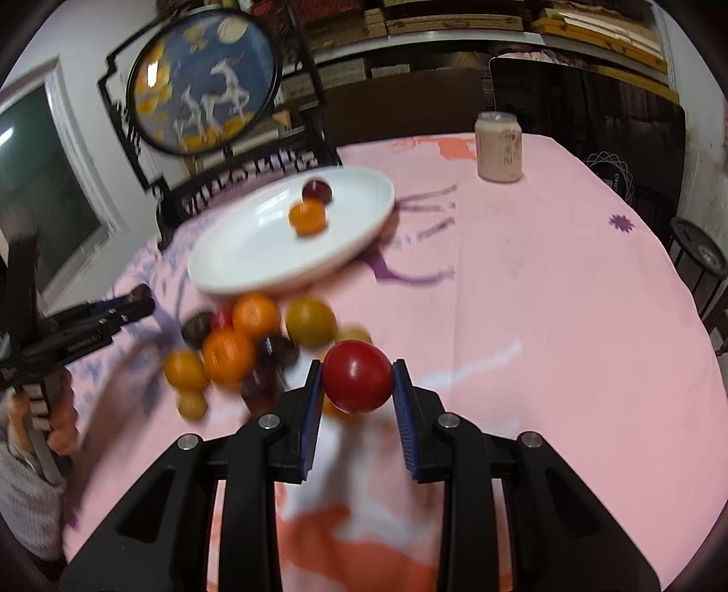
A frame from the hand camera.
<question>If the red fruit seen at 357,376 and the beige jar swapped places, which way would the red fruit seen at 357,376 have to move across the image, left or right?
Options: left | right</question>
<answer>right</answer>
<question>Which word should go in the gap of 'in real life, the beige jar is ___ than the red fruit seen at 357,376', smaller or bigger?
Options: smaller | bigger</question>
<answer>bigger</answer>
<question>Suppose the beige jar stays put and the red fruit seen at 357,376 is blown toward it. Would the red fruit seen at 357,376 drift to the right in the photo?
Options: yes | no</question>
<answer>yes</answer>
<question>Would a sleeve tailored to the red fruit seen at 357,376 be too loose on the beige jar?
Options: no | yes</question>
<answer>no</answer>
